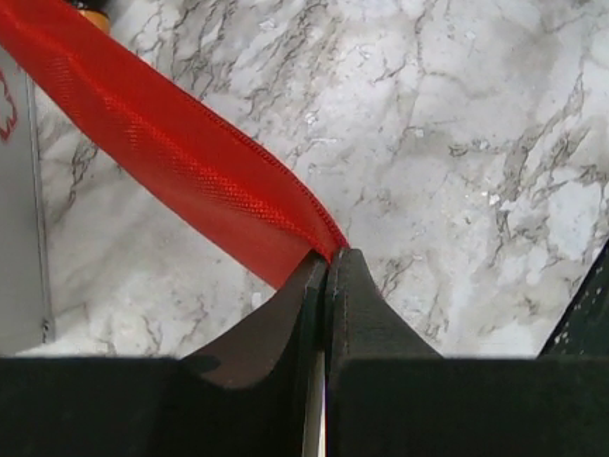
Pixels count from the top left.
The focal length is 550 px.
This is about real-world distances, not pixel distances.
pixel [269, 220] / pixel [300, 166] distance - 0.212 meters
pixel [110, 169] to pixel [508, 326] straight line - 0.271 meters
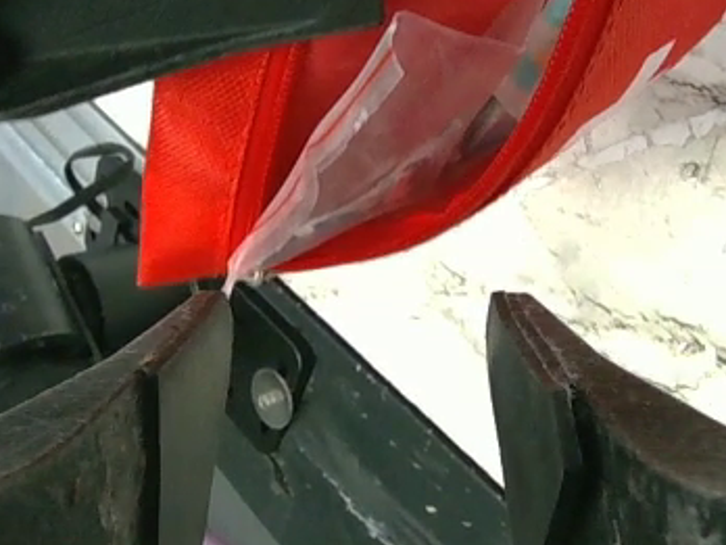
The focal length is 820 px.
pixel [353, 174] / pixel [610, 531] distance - 0.110 meters
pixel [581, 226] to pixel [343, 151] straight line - 0.136 meters
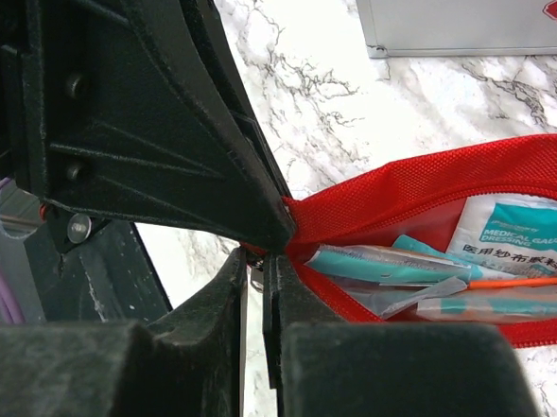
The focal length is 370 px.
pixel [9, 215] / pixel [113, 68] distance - 0.407 meters
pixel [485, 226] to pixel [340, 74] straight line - 0.192 meters
